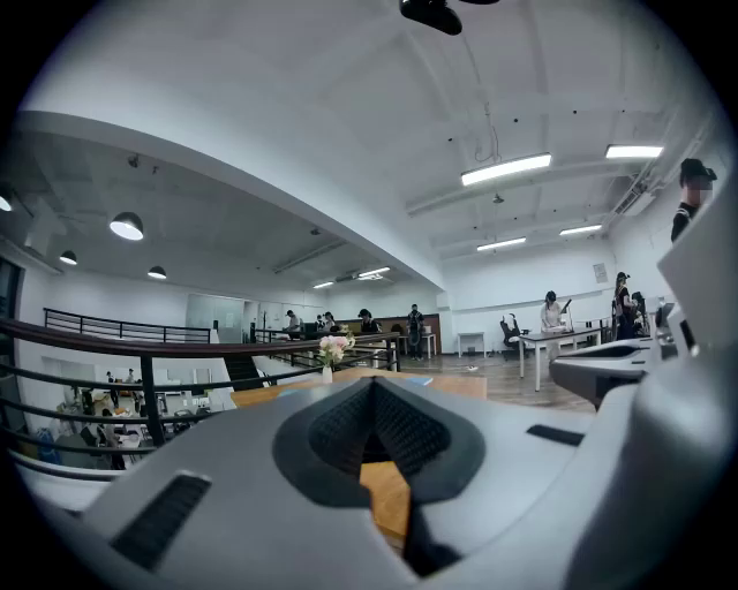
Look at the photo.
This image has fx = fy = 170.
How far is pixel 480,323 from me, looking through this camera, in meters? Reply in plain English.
Measured from the camera, pixel 480,323 is 4.682 m away.
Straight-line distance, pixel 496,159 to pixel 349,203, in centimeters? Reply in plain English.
The straight-line distance between pixel 496,159 and pixel 349,203 is 215.5 cm.
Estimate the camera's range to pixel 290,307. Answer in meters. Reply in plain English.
In camera coordinates, pixel 290,307 has a depth of 5.747 m.
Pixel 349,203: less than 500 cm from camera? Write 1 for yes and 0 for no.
1
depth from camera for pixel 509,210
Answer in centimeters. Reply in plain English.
From the viewpoint of this photo, pixel 509,210 is 309.6 cm away.
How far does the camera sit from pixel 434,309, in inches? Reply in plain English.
From the viewpoint of this photo, pixel 434,309 is 216.7 in away.
